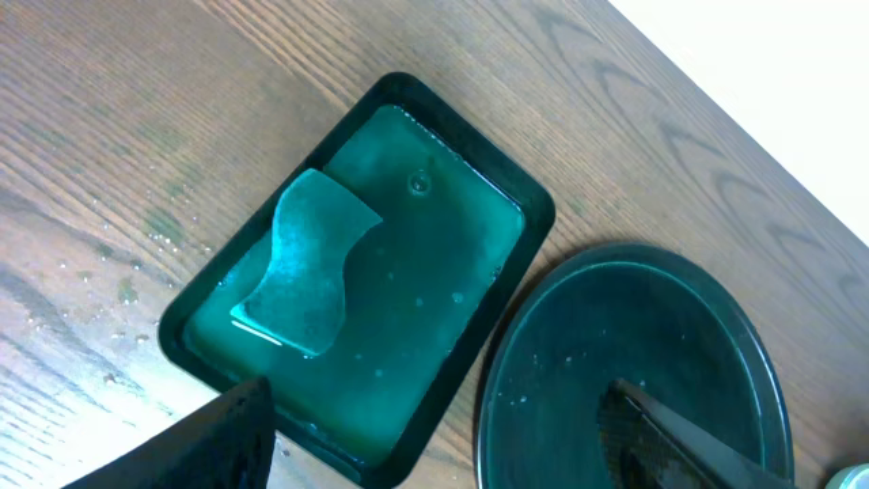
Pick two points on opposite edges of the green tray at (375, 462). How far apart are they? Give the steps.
Real size ≈ 19.1 cm
Edge pixels: (266, 202), (482, 344)
Size in the image = √((482 − 266)² + (344 − 202)²) = 258 px
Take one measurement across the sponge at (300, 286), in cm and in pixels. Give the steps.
Real size ≈ 11.3 cm
Edge pixels: (277, 339), (343, 188)
Size in the image = √((343 − 277)² + (339 − 188)²) = 165 px
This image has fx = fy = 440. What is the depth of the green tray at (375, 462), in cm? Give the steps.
Distance = focal length × real size / size in the image = 440 × 19.1 / 258 = 32.6 cm
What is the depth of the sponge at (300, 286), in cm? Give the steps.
Distance = focal length × real size / size in the image = 440 × 11.3 / 165 = 30.1 cm
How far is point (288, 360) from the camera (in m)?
0.31
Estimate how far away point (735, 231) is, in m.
0.51
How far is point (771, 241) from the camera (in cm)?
53.4
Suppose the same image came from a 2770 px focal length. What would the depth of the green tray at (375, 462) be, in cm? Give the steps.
Distance = focal length × real size / size in the image = 2770 × 19.1 / 258 = 205.1 cm
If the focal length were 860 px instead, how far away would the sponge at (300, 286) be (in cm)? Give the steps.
Distance = focal length × real size / size in the image = 860 × 11.3 / 165 = 58.9 cm
